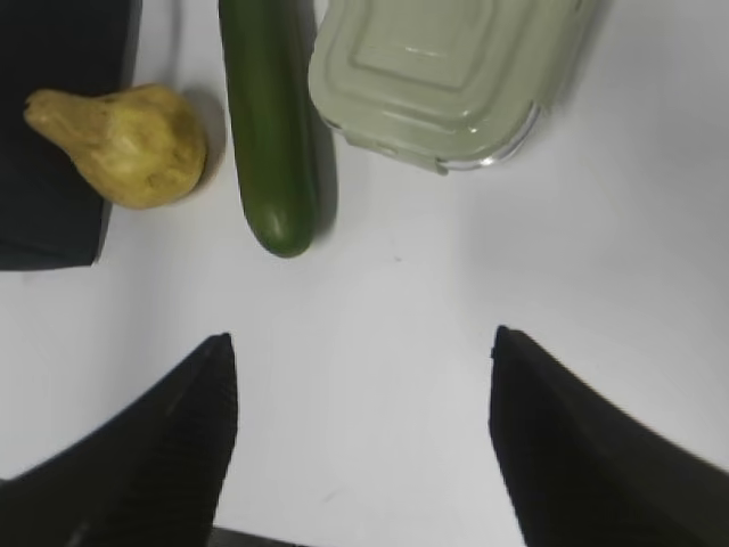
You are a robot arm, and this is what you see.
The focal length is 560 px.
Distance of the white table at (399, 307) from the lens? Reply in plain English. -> 27.4 cm.
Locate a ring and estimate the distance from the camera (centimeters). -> I don't see a ring.
